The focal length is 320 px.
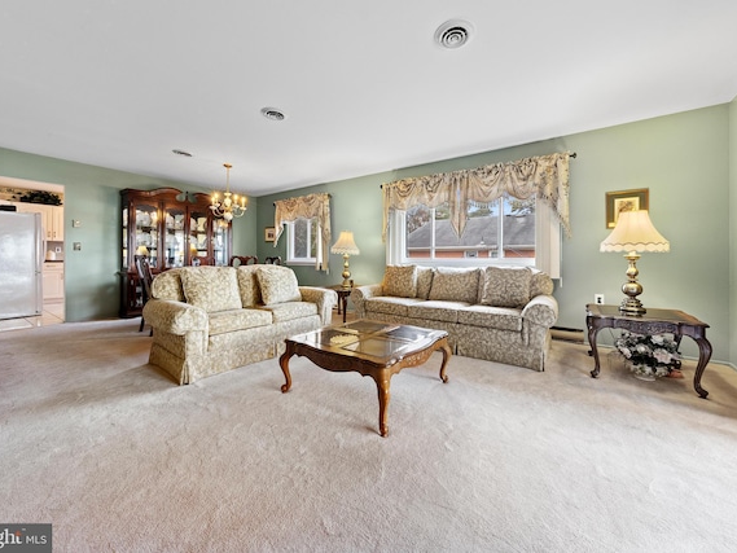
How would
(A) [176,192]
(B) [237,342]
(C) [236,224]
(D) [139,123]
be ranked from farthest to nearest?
(C) [236,224] > (A) [176,192] > (D) [139,123] > (B) [237,342]

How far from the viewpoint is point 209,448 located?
5.42ft

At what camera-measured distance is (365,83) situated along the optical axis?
99.9 inches

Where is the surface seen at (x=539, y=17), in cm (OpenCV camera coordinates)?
(99, -149, 181)

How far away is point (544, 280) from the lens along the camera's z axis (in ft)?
10.7

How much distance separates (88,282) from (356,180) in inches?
174

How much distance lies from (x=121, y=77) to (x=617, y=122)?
446 centimetres

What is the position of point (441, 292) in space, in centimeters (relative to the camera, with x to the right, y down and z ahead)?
(88, 19, 381)

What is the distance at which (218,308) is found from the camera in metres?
3.07

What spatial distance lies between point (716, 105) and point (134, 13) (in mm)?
4557

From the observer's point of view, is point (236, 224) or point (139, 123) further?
point (236, 224)

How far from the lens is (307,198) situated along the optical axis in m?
5.89

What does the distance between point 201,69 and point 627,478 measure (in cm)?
355

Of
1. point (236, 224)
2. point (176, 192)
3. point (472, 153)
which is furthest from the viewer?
point (236, 224)

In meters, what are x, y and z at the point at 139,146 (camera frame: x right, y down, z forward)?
(-2.86, -1.62, 4.08)

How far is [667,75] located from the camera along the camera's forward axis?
2.38m

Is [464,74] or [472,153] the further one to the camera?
[472,153]

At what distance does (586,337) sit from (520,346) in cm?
120

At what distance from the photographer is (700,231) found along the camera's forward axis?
2883mm

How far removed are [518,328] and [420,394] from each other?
45.8 inches

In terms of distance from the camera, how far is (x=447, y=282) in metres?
3.79

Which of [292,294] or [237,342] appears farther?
[292,294]

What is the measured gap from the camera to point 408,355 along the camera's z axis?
1934 millimetres
